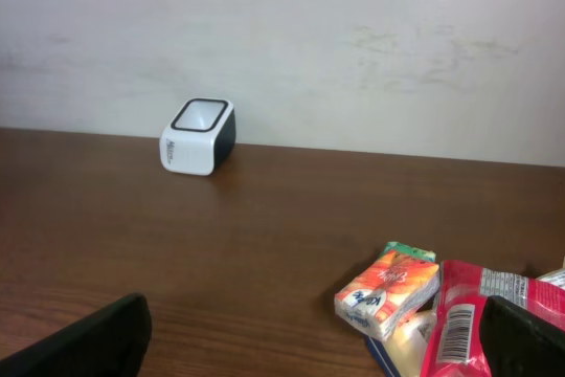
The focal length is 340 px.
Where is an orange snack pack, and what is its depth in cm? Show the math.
Location: (387, 292)
Endpoints: (369, 268), (413, 313)
Span in pixels = sqrt((413 - 369)**2 + (313 - 268)**2) = 63 px
Actual span ~ 5.1 cm
Distance = focal length * actual span / span in pixels = 340 * 5.1 / 63 = 27.5 cm
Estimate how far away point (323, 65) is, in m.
0.564
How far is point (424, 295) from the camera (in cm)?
26.0
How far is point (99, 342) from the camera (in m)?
0.073
